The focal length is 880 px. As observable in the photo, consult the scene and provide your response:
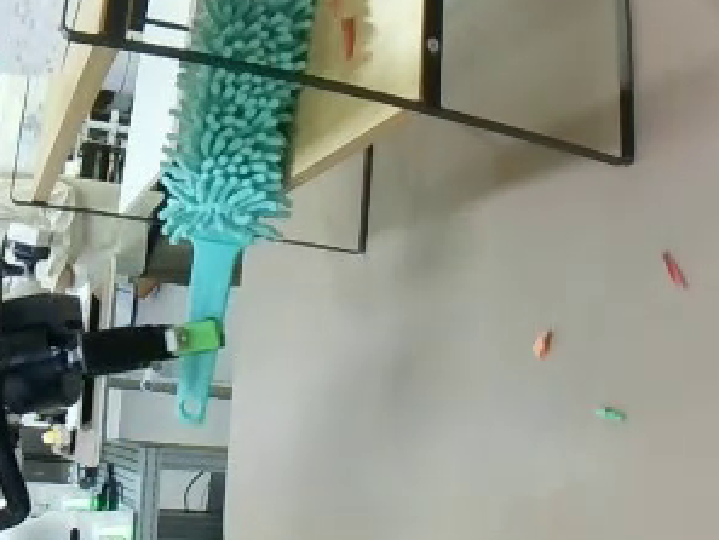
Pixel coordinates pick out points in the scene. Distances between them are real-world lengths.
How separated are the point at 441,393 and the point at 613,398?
21.5 cm

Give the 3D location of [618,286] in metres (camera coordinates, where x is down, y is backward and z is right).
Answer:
(0.009, -0.548, 0.168)

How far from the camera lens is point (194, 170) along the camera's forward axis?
2.134 feet

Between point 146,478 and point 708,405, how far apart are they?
7.416 ft

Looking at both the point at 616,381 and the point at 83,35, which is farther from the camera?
the point at 616,381

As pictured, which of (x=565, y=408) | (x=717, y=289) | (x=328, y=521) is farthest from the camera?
(x=328, y=521)

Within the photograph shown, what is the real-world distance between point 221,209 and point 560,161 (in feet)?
0.827

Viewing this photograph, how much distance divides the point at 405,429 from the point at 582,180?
0.299 metres

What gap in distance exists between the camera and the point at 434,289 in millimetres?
766

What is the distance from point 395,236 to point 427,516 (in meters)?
0.274

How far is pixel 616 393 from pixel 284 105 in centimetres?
32.3

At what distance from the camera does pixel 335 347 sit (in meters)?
0.942

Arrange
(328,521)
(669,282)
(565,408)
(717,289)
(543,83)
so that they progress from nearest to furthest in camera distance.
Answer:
(717,289), (669,282), (565,408), (543,83), (328,521)

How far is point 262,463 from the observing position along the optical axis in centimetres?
109.1

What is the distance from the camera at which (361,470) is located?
839mm

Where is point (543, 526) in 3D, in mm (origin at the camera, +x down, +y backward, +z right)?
(177, -580, 130)

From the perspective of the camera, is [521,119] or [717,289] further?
[521,119]

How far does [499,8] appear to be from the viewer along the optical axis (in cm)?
72.2

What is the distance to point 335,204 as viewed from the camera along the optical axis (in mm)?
991

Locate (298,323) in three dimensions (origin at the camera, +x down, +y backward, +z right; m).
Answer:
(0.063, -1.038, -0.072)

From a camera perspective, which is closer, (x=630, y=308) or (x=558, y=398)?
(x=630, y=308)

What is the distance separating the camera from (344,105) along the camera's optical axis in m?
0.583

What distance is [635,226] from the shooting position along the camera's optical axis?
21.36 inches
